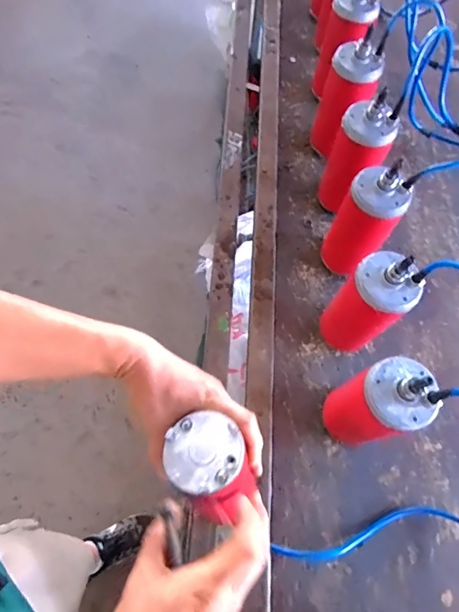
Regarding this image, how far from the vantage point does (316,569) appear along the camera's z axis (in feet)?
1.612

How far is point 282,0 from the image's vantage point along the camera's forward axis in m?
0.897

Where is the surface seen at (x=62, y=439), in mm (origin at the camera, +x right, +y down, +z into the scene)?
(-519, 416, 1264)

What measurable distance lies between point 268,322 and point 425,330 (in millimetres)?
240

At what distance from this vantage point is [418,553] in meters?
0.502

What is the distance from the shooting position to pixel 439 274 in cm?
65.3

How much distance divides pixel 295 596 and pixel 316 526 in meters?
0.079

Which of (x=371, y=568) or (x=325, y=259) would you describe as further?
(x=325, y=259)

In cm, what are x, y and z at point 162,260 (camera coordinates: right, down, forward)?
(-26.1, -17.7, 156.8)

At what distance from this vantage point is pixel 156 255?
5.166 feet

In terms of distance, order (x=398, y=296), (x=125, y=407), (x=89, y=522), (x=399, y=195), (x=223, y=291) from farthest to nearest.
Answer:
1. (x=125, y=407)
2. (x=89, y=522)
3. (x=223, y=291)
4. (x=399, y=195)
5. (x=398, y=296)

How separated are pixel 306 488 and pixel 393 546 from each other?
0.122m

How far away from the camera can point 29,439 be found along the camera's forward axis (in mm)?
1264

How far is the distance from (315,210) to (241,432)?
44.4 centimetres

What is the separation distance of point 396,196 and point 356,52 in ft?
0.796

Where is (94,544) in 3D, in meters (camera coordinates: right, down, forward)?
(-0.366, 0.648, 1.104)

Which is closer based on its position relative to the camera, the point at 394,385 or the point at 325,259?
the point at 394,385

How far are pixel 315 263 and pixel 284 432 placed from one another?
267 mm

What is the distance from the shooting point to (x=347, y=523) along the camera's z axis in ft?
1.692

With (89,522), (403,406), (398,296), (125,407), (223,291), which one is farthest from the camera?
(125,407)

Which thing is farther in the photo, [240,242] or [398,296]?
[240,242]

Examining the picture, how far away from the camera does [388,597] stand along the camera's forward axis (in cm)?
48.4

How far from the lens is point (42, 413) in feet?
4.264
